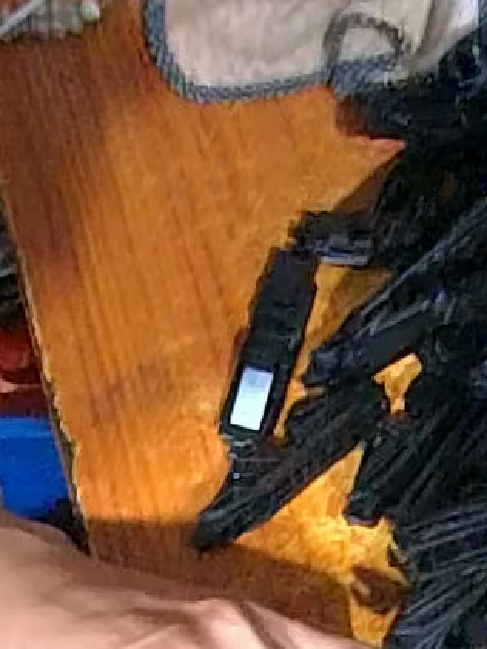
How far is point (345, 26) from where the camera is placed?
0.38 metres

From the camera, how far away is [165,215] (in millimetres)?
365

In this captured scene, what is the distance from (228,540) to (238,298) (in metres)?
0.09

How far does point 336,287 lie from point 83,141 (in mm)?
125

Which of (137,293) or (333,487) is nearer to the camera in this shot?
(333,487)

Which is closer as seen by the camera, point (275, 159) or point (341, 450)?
point (341, 450)

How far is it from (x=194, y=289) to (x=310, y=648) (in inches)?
5.92

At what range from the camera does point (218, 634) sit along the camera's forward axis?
22.9 centimetres

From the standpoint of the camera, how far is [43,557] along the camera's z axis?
0.871 ft

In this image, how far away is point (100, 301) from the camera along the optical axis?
346mm

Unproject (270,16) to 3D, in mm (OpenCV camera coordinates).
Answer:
(11, -121, 387)

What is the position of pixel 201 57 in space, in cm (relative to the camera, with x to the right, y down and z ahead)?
(-1.8, -10.9, 39.9)

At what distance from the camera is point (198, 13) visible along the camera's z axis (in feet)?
1.27

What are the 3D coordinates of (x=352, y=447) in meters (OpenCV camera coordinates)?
(0.037, 0.042, 0.309)

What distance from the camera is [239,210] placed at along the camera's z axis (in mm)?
365

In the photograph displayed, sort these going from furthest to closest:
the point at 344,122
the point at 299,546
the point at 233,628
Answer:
the point at 344,122 > the point at 299,546 > the point at 233,628

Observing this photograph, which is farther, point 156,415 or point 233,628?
point 156,415

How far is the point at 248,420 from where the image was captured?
30.9 centimetres

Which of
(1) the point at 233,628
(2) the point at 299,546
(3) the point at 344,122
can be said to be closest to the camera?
(1) the point at 233,628

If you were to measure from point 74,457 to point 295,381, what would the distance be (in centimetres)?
8.1

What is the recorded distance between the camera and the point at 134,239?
1.184ft

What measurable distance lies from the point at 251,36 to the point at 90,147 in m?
0.08

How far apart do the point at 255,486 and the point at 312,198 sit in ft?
0.41
